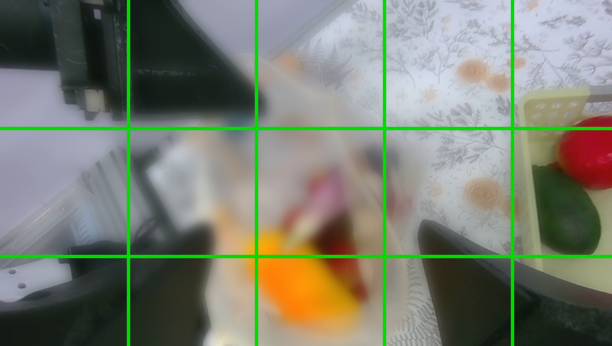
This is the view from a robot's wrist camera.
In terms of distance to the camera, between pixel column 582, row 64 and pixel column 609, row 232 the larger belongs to pixel column 582, row 64.
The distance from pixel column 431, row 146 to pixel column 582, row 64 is 215 millimetres.
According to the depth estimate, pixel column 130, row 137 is 646 millimetres from the camera.
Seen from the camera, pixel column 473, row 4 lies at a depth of 541 millimetres.
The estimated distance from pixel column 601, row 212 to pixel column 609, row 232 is 22 millimetres.
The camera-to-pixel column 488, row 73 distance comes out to 481 millimetres.
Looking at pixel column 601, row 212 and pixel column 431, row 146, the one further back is pixel column 431, row 146.
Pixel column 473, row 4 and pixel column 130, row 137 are 603 millimetres apart.
